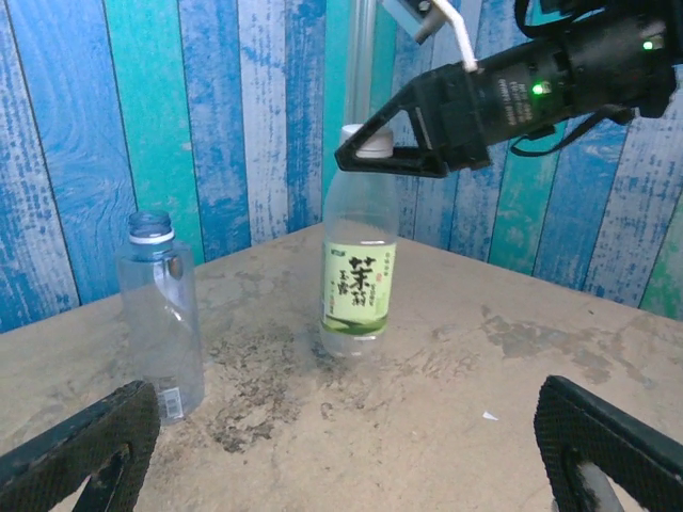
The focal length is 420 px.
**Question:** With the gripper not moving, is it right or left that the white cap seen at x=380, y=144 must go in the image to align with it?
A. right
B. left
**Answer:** B.

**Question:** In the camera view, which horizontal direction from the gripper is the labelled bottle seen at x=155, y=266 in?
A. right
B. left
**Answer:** B.

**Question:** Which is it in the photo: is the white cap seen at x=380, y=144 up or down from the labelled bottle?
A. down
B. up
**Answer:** B.

